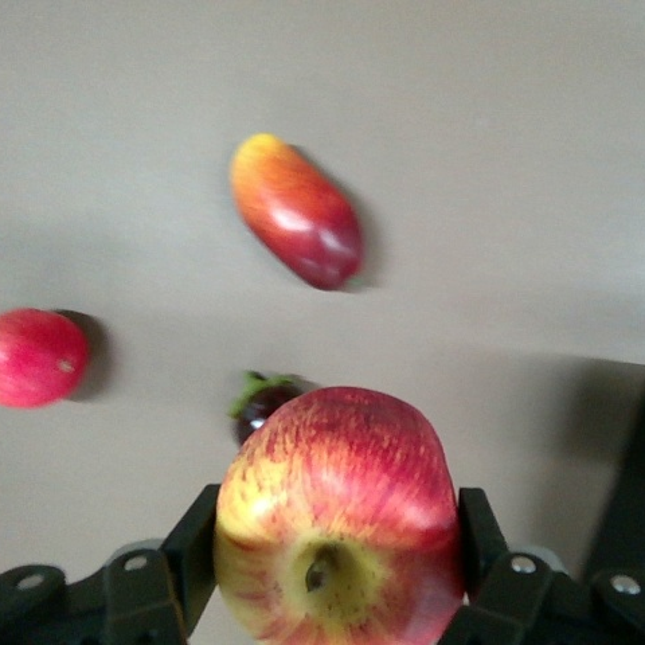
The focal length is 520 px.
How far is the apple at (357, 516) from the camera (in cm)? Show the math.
Real size ≈ 6.1 cm
Endpoints: (217, 516), (456, 516)
Size in the image = 456 - 217 = 239 px
Distance from the camera = focal length · real size / size in the image = 520 · 6.1 / 239 = 13.3 cm
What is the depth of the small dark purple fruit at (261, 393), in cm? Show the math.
Real size ≈ 4.8 cm
Endpoints: (233, 418), (283, 375)
Size in the image = √((283 - 233)² + (418 - 375)²) = 66 px
Distance from the camera = focal length · real size / size in the image = 520 · 4.8 / 66 = 37.8 cm
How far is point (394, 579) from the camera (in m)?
0.13
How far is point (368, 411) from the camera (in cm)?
14.1
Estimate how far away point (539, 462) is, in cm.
40.7
